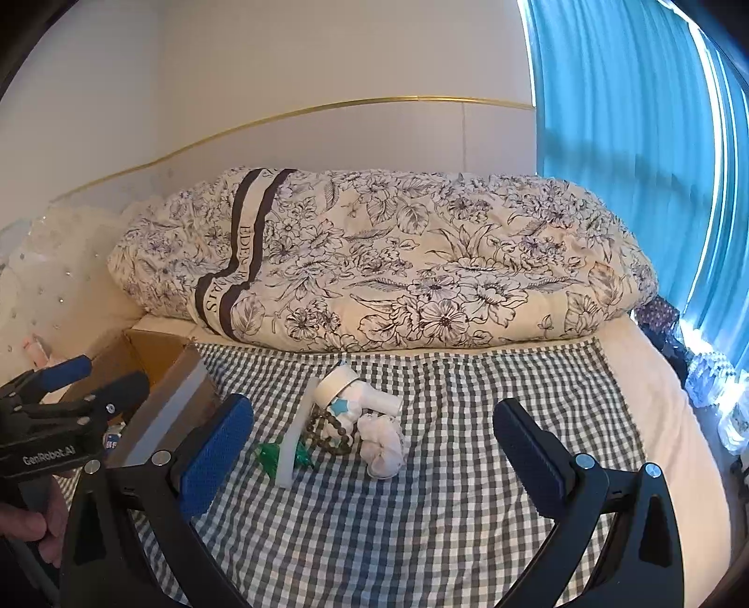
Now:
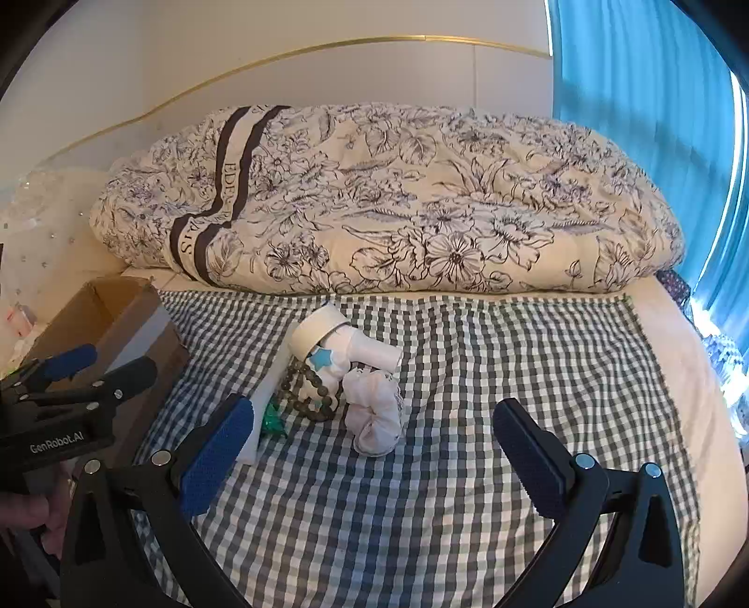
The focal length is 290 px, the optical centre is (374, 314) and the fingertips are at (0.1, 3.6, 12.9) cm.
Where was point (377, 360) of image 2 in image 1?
[383, 407]
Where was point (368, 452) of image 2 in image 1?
[378, 475]
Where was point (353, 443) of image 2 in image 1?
[366, 469]
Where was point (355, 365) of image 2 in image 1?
[365, 411]
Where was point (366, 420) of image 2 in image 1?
[376, 451]
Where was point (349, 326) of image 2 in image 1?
[360, 381]
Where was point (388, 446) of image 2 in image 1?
[393, 471]
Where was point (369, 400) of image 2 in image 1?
[378, 436]
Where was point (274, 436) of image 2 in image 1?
[303, 466]
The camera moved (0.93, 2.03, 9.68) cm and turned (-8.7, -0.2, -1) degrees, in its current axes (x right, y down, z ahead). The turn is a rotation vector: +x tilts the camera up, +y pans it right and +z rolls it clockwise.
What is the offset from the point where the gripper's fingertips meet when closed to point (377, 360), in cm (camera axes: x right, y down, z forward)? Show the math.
In image 1: (383, 407)
Lens distortion: small
Corrected for the turn = (383, 407) rotated by (8.7, 0.2, 1) degrees = (382, 361)
Disparity in x = 382 - 377 = 5 px, too small to triangulate
Depth ~ 33.2 cm
Right of the camera = (x - centre x) * depth / focal length = (377 - 374) * 33.2 / 290 = 0.3 cm
Down from the camera = (y - centre y) * depth / focal length = (360 - 314) * 33.2 / 290 = 5.3 cm
Offset = (right, down, depth) - fingertips = (0.3, 5.3, 33.2) - (0.1, 3.6, 12.9) = (0.2, 1.7, 20.3) cm
Is that point where the fingertips would close? no
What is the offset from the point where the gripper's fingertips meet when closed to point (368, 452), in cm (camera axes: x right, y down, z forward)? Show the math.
In image 1: (378, 475)
Lens distortion: too large to triangulate
Depth ~ 25.6 cm
Right of the camera ~ -0.5 cm
Down from the camera ~ 13.3 cm
Offset = (right, down, depth) - fingertips = (-0.5, 13.3, 25.6) - (0.1, 3.6, 12.9) = (-0.6, 9.7, 12.7) cm
Is that point where the fingertips would close? no
